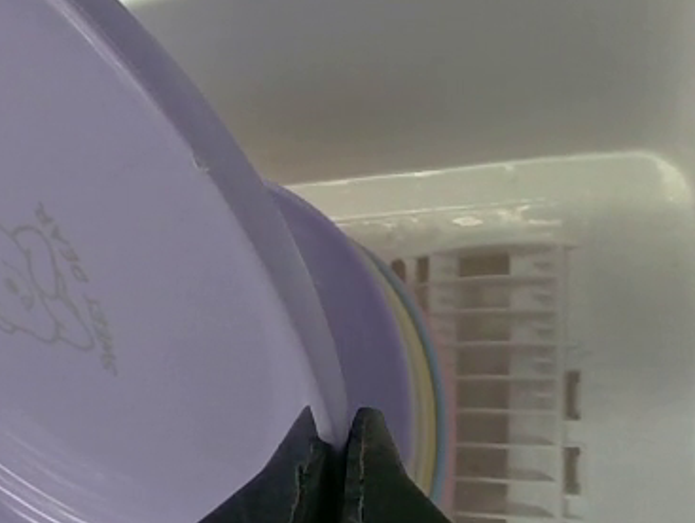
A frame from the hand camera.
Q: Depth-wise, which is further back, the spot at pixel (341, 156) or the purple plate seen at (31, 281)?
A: It's the spot at pixel (341, 156).
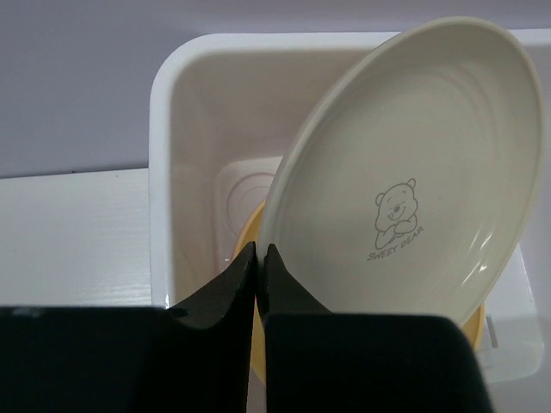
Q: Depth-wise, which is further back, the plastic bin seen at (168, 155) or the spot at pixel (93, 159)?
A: It's the spot at pixel (93, 159).
